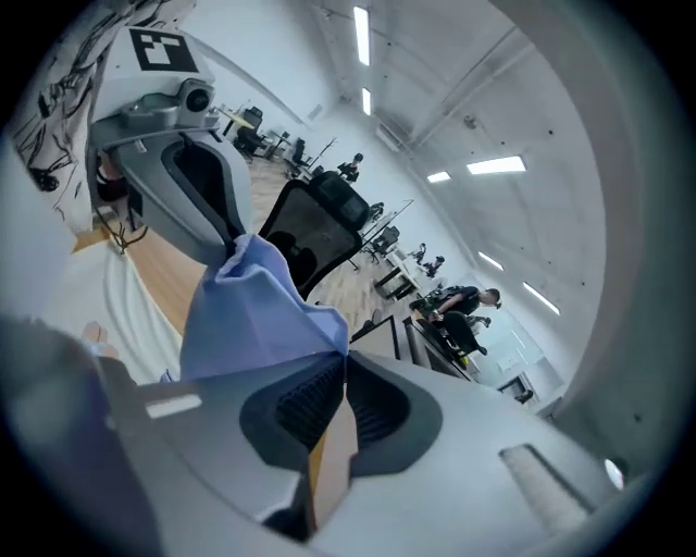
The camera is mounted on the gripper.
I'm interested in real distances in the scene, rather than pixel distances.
The distance from pixel [351, 213] to pixel [393, 374] is eighty-eight centimetres.
Seen from the camera, pixel [393, 374] lies at a depth of eight centimetres.
The picture puts pixel [437, 232] at a depth of five hundred centimetres.
How much farther pixel [447, 344] is than pixel [226, 152] from the camera: seventy centimetres.
The depth of pixel [471, 195] minus the depth of pixel [351, 213] comes out to two hundred eighty-eight centimetres.
Along the camera's viewing axis, pixel [305, 286] is ninety-eight centimetres out.
